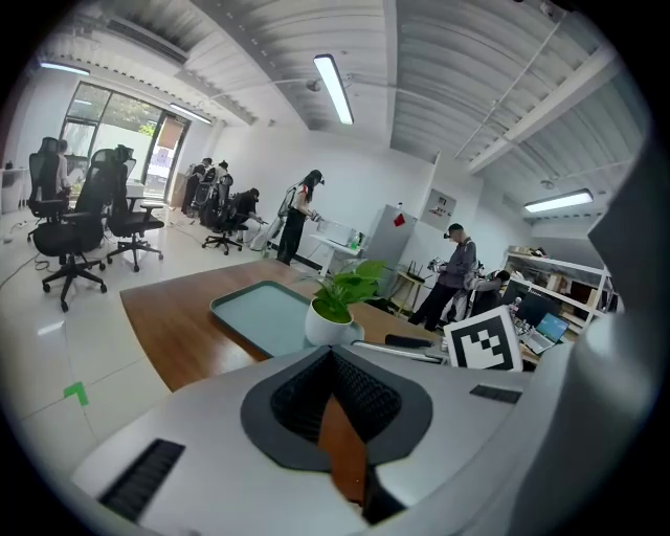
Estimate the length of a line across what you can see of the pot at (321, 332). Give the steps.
True size ≈ 8.2 cm
Edge pixels: (306, 317), (343, 334)
Size in the image = sqrt((343 - 306)^2 + (334 - 317)^2) = 41 px
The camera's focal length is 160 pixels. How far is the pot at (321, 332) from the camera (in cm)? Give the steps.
Distance = focal length * true size / size in the image = 160 * 8.2 / 41 = 32.0 cm
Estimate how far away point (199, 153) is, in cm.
329.9
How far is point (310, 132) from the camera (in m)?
2.87
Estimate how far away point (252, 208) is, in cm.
239.4
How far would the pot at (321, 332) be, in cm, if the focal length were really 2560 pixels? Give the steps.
Distance = focal length * true size / size in the image = 2560 * 8.2 / 41 = 512.0 cm
